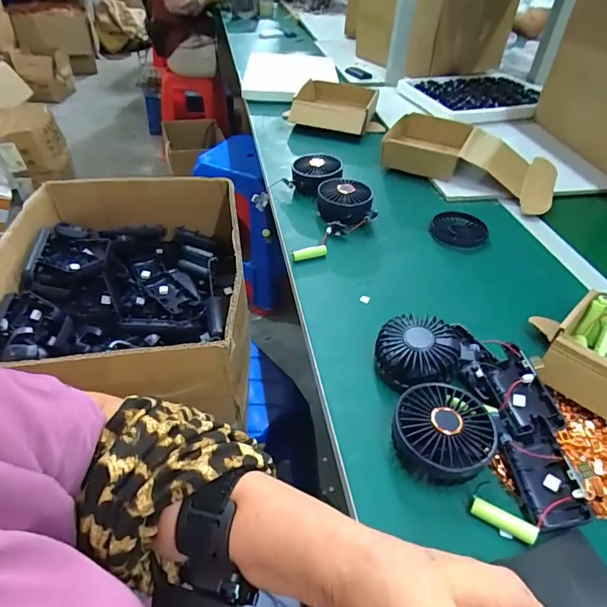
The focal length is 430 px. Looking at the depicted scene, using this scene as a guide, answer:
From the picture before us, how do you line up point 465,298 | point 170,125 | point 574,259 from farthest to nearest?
point 170,125 > point 574,259 > point 465,298

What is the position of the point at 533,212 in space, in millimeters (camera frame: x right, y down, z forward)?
(381, -150, 712)

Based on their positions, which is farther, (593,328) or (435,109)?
(435,109)

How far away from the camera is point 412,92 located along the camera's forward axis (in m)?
1.106

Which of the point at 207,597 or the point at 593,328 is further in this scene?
the point at 593,328

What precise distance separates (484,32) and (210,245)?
39.78 inches

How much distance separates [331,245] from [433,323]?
236 mm

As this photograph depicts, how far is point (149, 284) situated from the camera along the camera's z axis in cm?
60.2

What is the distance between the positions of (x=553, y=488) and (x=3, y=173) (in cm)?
195.3

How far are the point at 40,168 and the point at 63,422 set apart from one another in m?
1.875

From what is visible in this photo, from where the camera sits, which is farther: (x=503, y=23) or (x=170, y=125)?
(x=170, y=125)

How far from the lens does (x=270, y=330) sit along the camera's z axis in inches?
56.88

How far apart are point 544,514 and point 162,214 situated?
0.614 meters

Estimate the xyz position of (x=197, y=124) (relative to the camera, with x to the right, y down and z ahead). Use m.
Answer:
(-0.506, -0.857, 2.052)

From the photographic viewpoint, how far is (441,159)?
2.533ft

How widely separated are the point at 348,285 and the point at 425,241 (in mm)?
161

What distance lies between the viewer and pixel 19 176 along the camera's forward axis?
5.734 ft

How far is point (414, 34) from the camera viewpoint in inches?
42.75

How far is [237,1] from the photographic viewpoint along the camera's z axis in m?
1.859

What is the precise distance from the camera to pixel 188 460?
262 millimetres

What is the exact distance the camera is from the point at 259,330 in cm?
145.2

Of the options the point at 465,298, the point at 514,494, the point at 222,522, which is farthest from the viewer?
the point at 465,298

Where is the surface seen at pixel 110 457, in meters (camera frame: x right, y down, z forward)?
(-0.114, 0.091, 0.254)
